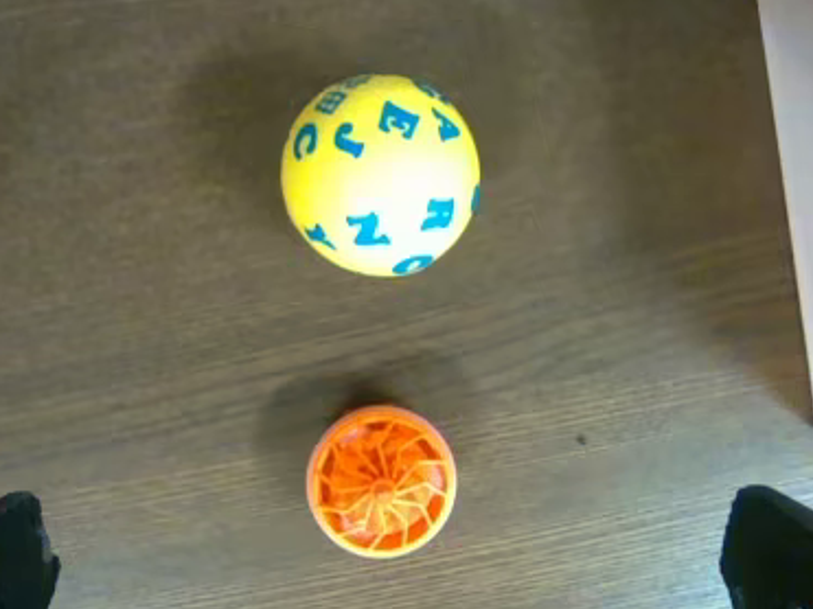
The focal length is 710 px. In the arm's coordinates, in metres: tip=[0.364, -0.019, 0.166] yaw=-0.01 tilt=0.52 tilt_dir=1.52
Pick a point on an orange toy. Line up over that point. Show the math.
Orange toy: at (380, 480)
Where the gripper would land: (381, 403)
Error right in the picture ≈ 0.000 m
Error up in the picture ≈ -0.025 m
Picture right, in the arm's axes = (cos(yaw), sin(yaw)) = (cos(-0.01), sin(-0.01)) = (1.000, -0.010)
Picture up, in the arm's axes = (-sin(yaw), cos(yaw)) = (0.010, 1.000)
Move = error right × picture right + error up × picture up = 0.000 × (1.000, -0.010) + (-0.025) × (0.010, 1.000) = (0.000, -0.025) m
Goal = tip + move = (0.364, -0.019) + (0.000, -0.025) = (0.364, -0.044) m
Distance to move = √(0.000² + (-0.025)²) = 0.025 m
Already lined up (within 0.02 m)? 0.025 ≥ 0.02, so no
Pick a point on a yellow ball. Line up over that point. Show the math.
Yellow ball: at (380, 163)
Where the gripper would land: (381, 403)
Error right in the picture ≈ -0.002 m
Error up in the picture ≈ 0.075 m
Picture right, in the arm's axes = (cos(yaw), sin(yaw)) = (cos(-0.01), sin(-0.01)) = (1.000, -0.010)
Picture up, in the arm's axes = (-sin(yaw), cos(yaw)) = (0.010, 1.000)
Move = error right × picture right + error up × picture up = -0.002 × (1.000, -0.010) + 0.075 × (0.010, 1.000) = (-0.001, 0.075) m
Goal = tip + move = (0.364, -0.019) + (-0.001, 0.075) = (0.363, 0.056) m
Distance to move = √((-0.001)² + 0.075²) = 0.075 m
Already lined up (within 0.02 m)? 0.075 ≥ 0.02, so no
